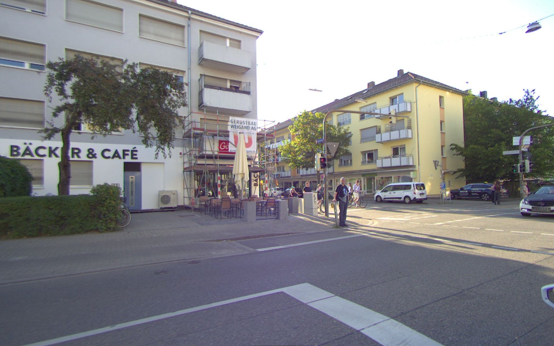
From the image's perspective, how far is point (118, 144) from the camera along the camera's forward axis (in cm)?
1600

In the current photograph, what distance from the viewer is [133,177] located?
54.3 feet

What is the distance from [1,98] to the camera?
13811mm

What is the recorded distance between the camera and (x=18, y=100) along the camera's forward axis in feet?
46.3

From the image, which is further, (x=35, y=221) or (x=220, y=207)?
(x=220, y=207)

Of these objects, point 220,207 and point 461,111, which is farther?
point 461,111

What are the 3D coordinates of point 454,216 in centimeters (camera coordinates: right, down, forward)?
(752, 178, 1204)

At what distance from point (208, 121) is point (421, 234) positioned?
481 inches

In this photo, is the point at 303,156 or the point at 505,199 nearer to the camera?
the point at 505,199

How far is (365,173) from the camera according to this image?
35.7 meters

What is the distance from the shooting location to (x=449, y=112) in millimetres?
33683

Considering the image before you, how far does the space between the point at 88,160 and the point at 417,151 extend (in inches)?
1144

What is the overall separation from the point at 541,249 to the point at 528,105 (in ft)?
92.5

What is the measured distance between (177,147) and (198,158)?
1416 mm

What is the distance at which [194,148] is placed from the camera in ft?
51.8

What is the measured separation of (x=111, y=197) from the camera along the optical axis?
9542mm

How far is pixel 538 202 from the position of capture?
12077 millimetres

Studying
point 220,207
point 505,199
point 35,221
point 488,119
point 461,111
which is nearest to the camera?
point 35,221

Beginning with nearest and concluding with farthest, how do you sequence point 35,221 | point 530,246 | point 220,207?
point 530,246, point 35,221, point 220,207

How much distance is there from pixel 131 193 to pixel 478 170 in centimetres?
3166

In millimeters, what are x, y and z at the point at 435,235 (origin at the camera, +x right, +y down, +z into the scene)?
(4336, 1649, 7740)

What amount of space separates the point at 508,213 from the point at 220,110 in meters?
16.5

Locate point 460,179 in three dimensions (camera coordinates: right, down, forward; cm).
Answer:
(2206, 79, 3416)
